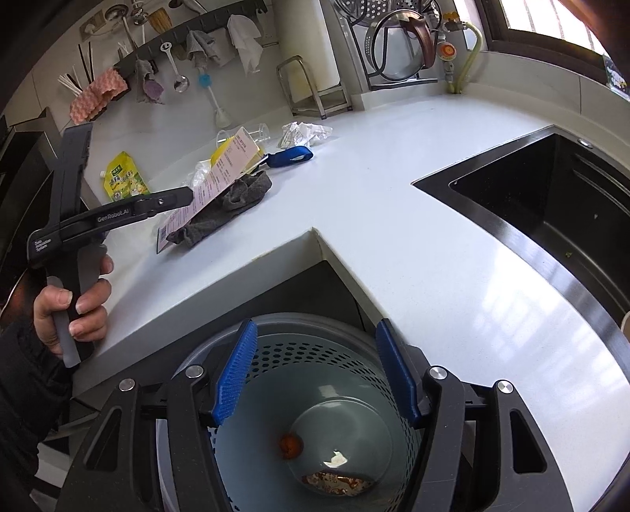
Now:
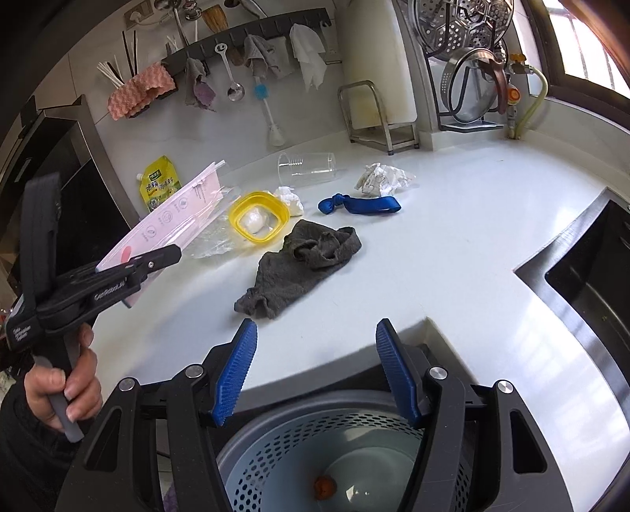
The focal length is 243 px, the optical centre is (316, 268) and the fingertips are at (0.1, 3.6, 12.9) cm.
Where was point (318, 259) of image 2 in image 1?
[227, 203]
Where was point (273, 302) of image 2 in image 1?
[191, 233]
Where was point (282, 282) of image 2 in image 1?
[202, 223]
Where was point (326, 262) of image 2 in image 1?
[234, 205]
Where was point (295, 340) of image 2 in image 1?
[206, 263]
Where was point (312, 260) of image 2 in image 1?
[225, 204]
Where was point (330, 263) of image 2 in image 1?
[239, 205]
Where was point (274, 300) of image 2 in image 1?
[192, 231]
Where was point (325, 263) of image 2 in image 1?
[234, 206]
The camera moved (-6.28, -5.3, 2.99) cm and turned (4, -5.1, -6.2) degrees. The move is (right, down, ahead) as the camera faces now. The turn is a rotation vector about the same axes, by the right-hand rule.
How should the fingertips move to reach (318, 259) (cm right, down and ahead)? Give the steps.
In image 1: (227, 203)
Lens distortion: too large to triangulate
Depth ≈ 21.0 cm
Right of the camera = (x − centre x) × depth / focal length = (318 − 316) × 21.0 / 243 = 0.2 cm
Down from the camera = (y − centre y) × depth / focal length = (259 − 268) × 21.0 / 243 = -0.8 cm
Offset = (right, down, depth) − fingertips = (0.2, -0.8, 21.0) − (0.1, 3.6, 12.9) = (0.1, -4.4, 8.1) cm
Would closing now pinch that exact spot? no
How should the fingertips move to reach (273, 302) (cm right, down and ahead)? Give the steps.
In image 1: (191, 233)
Lens distortion: too large to triangulate
Depth ≈ 20.7 cm
Right of the camera = (x − centre x) × depth / focal length = (273 − 316) × 20.7 / 243 = -3.7 cm
Down from the camera = (y − centre y) × depth / focal length = (302 − 268) × 20.7 / 243 = 2.9 cm
Offset = (right, down, depth) − fingertips = (-3.7, 2.9, 20.7) − (0.1, 3.6, 12.9) = (-3.8, -0.7, 7.8) cm
Would closing now pinch that exact spot? no
